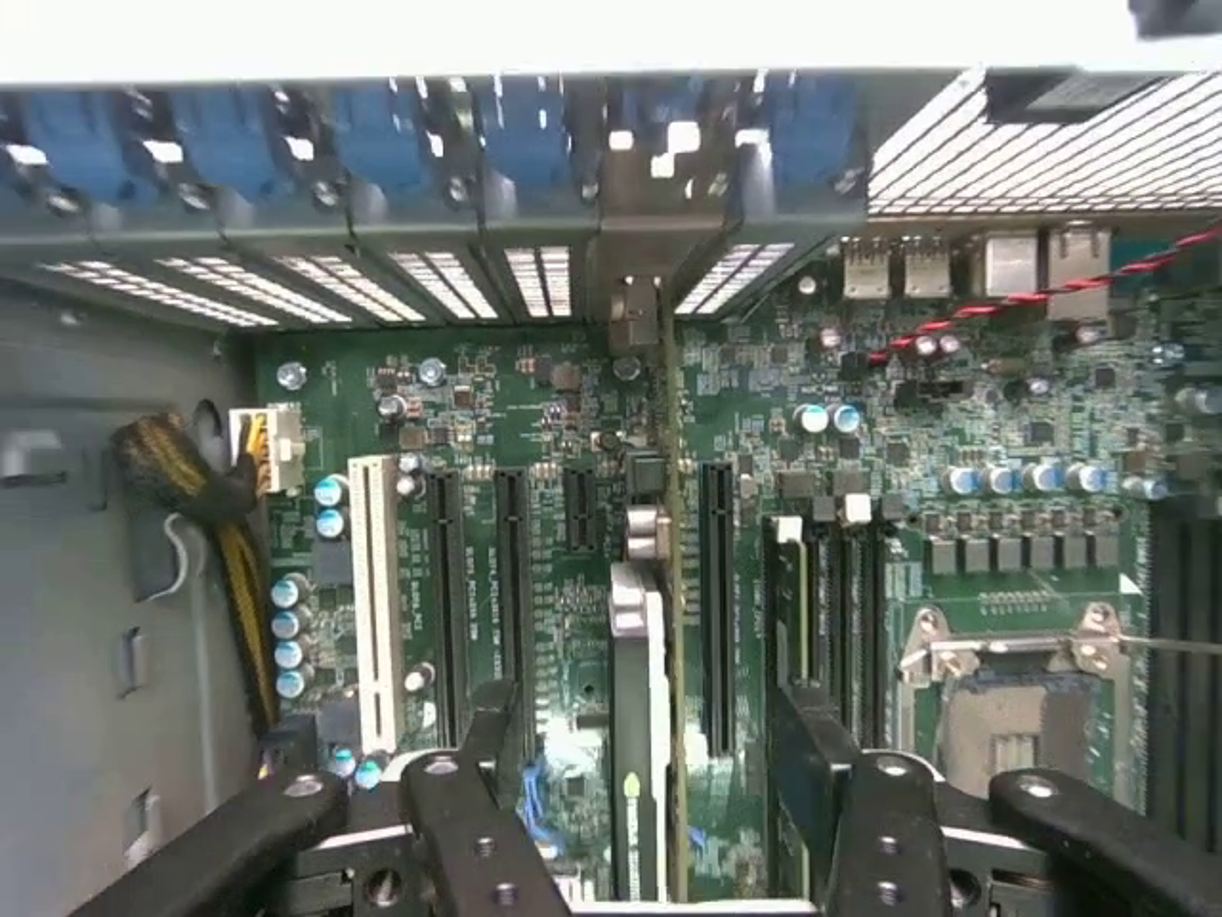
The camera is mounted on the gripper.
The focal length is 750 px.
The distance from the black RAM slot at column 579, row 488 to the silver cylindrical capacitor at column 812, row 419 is 7.3 cm.
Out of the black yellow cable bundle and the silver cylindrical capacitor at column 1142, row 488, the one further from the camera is the silver cylindrical capacitor.
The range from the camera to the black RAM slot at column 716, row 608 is 23.0 cm.
